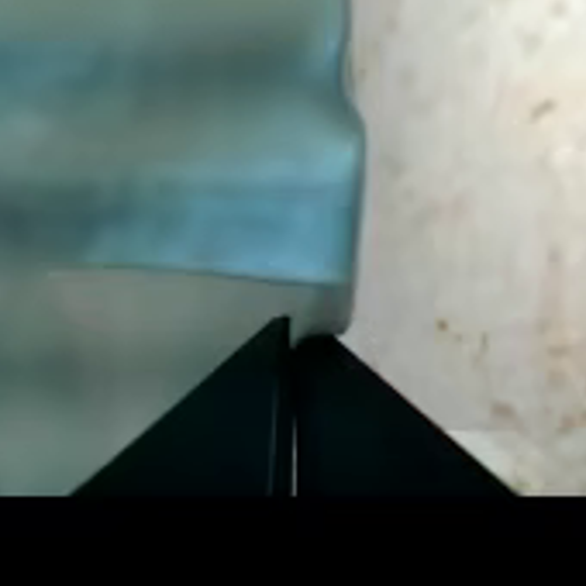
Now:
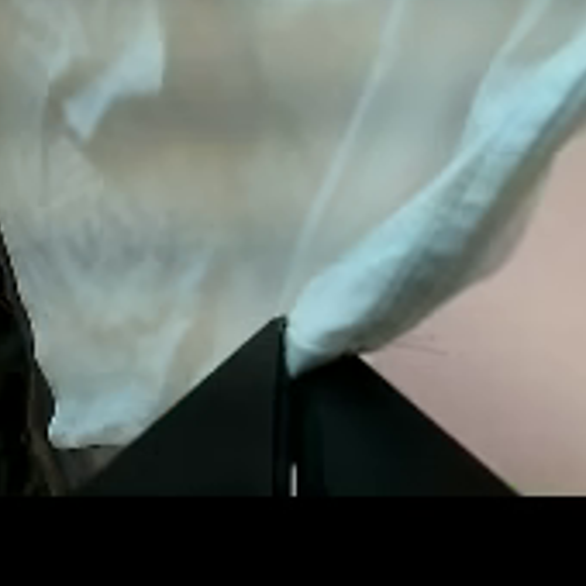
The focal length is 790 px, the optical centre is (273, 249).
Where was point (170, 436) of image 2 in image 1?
on the gripper
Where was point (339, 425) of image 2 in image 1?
on the gripper
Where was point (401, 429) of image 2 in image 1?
on the gripper
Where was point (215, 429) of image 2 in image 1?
on the gripper
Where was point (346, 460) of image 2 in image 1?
on the gripper
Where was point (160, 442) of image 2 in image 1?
on the gripper
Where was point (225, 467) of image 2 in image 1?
on the gripper
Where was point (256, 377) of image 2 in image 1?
on the gripper
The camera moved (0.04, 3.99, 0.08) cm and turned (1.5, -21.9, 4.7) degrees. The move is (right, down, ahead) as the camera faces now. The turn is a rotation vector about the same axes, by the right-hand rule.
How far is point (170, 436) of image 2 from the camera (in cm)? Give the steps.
In image 1: it moves with the camera, so can't triangulate
Estimated depth ≈ 11.2 cm
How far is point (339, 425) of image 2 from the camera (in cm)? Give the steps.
In image 1: it moves with the camera, so can't triangulate
Estimated depth ≈ 11.7 cm
